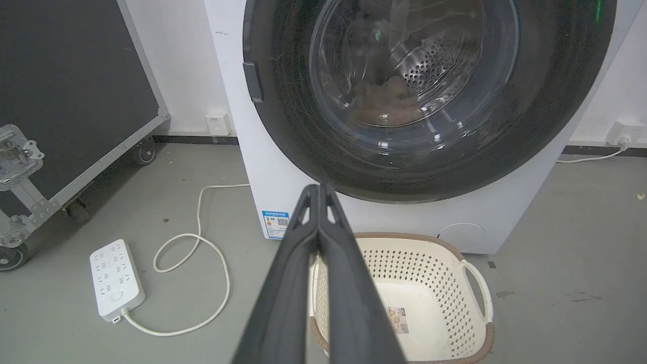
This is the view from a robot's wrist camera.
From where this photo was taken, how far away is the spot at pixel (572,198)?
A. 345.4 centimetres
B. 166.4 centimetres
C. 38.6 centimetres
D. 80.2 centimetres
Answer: D.
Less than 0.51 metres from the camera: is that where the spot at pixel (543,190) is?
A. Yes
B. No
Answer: B.
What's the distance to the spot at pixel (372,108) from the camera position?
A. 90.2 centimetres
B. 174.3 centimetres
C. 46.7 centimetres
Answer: C.
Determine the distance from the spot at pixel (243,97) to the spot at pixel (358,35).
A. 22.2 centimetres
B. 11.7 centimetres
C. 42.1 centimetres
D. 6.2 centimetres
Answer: A.
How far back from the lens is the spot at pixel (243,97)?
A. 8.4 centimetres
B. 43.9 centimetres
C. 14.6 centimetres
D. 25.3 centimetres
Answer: B.
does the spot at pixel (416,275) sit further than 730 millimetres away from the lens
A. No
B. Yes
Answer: A.
